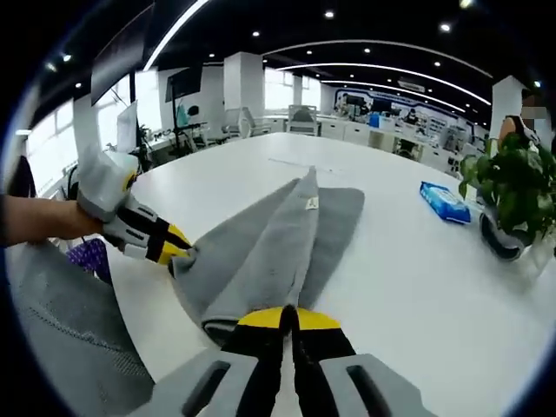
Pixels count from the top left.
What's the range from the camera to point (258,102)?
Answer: 3703 mm
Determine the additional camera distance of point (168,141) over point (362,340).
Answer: 1540 mm
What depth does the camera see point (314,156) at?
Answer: 670 mm
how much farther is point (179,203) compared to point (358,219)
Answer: 53 mm
